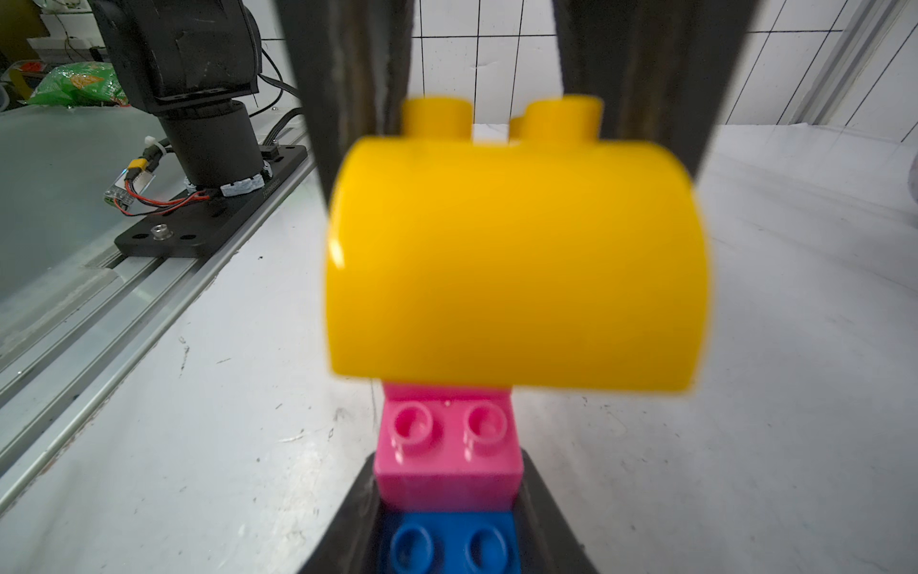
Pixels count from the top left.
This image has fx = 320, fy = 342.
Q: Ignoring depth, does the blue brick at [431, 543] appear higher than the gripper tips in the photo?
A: no
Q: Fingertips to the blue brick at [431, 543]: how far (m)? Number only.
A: 0.026
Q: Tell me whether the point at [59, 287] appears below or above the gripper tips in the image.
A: above
